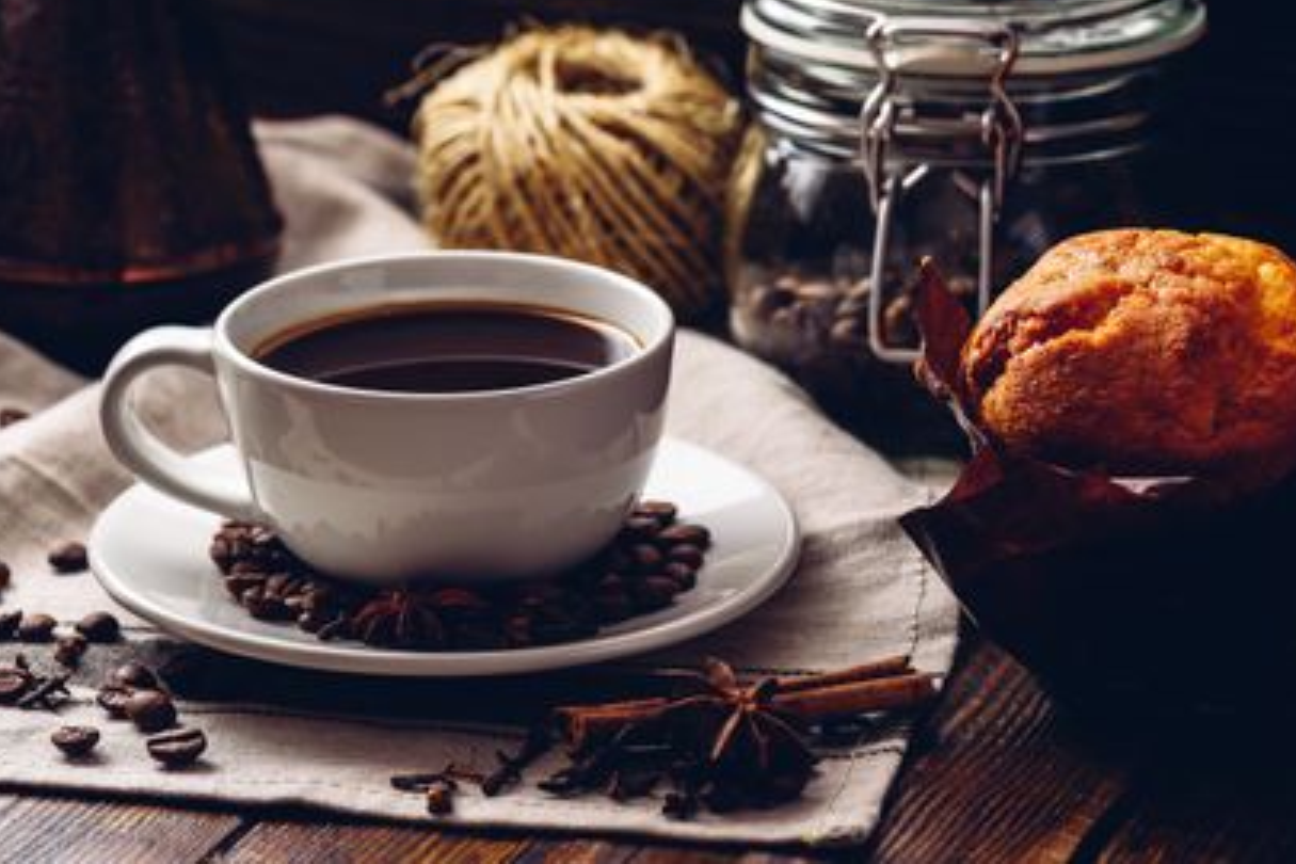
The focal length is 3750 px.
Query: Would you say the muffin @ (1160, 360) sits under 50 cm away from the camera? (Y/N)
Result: N
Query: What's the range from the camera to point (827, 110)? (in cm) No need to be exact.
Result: 94 cm
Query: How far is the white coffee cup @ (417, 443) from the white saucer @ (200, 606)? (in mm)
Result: 61 mm
